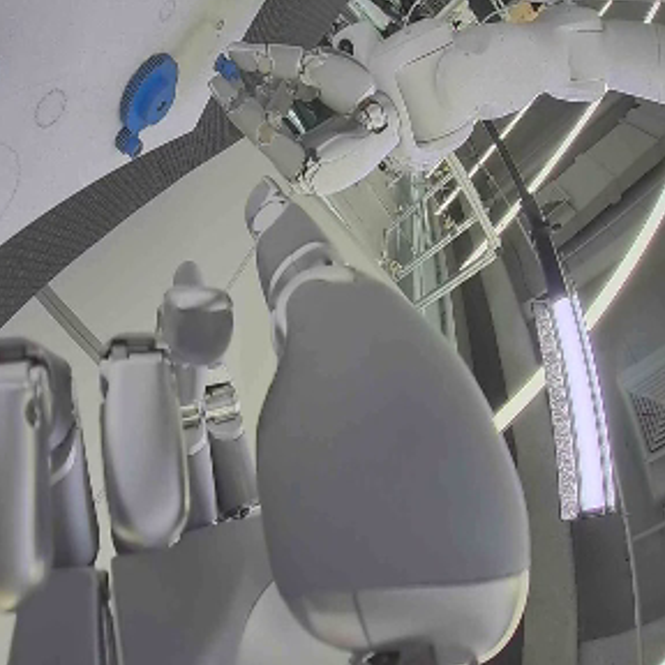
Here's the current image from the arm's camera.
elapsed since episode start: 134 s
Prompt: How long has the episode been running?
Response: It has been running for 134 s.

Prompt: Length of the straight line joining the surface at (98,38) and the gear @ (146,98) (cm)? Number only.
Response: 7.8

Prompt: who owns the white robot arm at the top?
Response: Can't tell from a photo.

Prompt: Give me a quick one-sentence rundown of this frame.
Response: A wrist view past a grey robot hand shows another robot hand near a pale surface with blue gear-like parts on it, with bright strip lights in the background.

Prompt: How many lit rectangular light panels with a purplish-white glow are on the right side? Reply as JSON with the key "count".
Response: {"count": 1}

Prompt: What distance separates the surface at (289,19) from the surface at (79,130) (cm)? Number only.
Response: 35.7

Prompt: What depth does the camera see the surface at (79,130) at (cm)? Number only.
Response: 16.1

